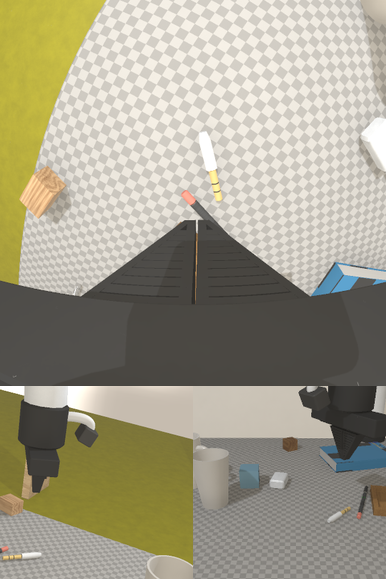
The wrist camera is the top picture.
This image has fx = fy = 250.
In the picture from the camera on the wrist, what's the up/down difference between the bolt at pixel (77, 289) and the gripper's direction line?
[A] 168 millimetres up
[B] 168 millimetres down
=> B
What is the depth gap between the gripper fingertips and the block at pixel (42, 191), along the approach direction only?
[A] 182 millimetres
[B] 90 millimetres
=> B
How far past the fingertips, in the pointing direction, is the plug at pixel (210, 162)?
[A] 106 millimetres
[B] 207 millimetres
=> A
Distance from the jaw tips to the bolt at pixel (77, 289) along the approach axis?
[A] 63 millimetres
[B] 105 millimetres
=> B
How much do the fingers need to go left or right to get in line with the bolt at pixel (77, 289)?
[A] 156 millimetres right
[B] 156 millimetres left
=> B
Lateral offset direction of the block at pixel (42, 191) relative to the TCP: left or right?
[A] right
[B] left
=> B
